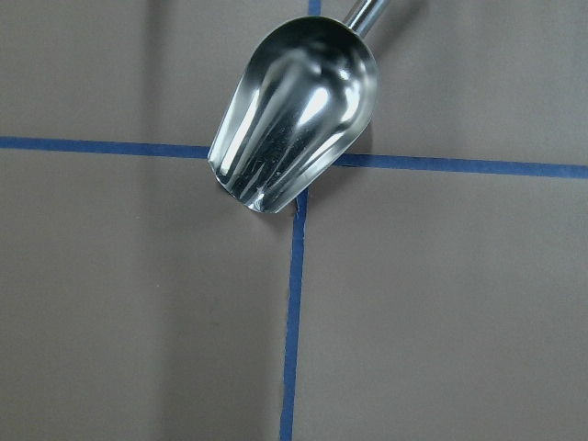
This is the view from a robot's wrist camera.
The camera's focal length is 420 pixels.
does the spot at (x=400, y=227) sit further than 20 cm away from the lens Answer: Yes.
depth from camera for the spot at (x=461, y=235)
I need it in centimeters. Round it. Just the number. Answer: 33
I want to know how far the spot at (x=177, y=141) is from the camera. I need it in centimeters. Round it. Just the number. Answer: 35
